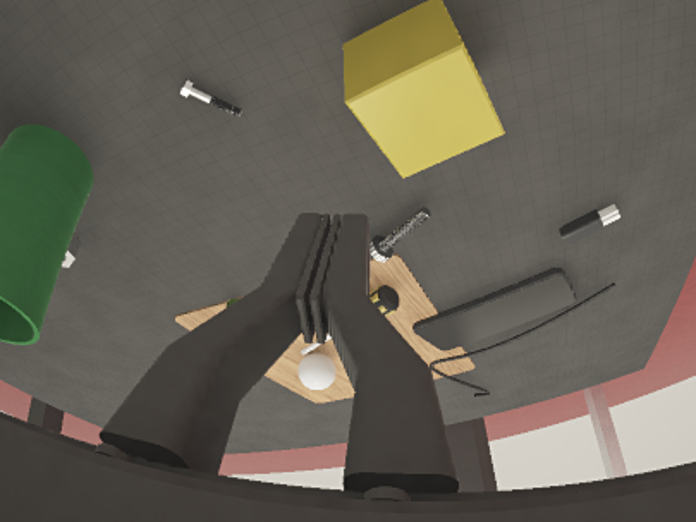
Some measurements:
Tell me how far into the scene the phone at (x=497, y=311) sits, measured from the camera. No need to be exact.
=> 42 centimeters
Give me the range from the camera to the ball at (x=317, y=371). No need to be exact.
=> 46 centimeters
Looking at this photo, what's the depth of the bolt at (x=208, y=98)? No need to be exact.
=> 22 centimeters
